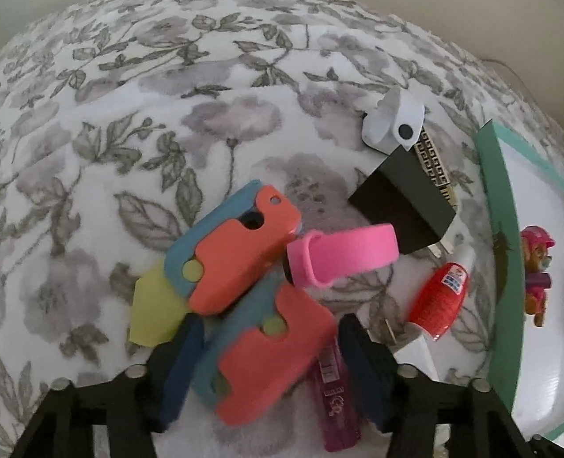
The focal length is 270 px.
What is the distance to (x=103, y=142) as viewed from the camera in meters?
0.16

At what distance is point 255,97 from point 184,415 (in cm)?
21.2

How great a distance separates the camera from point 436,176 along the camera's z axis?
0.16 meters

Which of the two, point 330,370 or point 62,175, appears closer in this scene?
point 330,370

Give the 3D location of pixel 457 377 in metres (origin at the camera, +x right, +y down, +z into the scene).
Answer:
(0.120, 0.096, 0.133)

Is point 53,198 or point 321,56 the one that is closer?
point 53,198

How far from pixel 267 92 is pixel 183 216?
11.5 centimetres

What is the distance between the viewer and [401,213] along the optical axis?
13.5 centimetres

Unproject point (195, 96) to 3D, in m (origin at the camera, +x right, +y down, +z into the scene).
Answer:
(-0.063, -0.101, 0.180)

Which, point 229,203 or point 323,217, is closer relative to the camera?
point 229,203

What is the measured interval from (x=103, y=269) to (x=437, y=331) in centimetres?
19.0

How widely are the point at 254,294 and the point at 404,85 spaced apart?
0.24 m

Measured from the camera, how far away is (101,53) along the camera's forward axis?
0.659 feet

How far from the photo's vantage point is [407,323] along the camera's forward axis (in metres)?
0.13

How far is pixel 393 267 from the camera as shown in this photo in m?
0.15

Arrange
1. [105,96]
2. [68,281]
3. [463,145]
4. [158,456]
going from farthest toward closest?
[463,145] → [105,96] → [68,281] → [158,456]

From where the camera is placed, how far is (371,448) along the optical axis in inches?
4.44

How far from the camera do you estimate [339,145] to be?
18.0 cm

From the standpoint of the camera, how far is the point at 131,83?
172 millimetres

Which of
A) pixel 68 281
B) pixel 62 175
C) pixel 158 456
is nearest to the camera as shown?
pixel 158 456

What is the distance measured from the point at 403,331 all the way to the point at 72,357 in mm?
196

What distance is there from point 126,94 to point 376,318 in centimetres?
23.9

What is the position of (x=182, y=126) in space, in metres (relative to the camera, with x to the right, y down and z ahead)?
(-0.068, -0.073, 0.170)
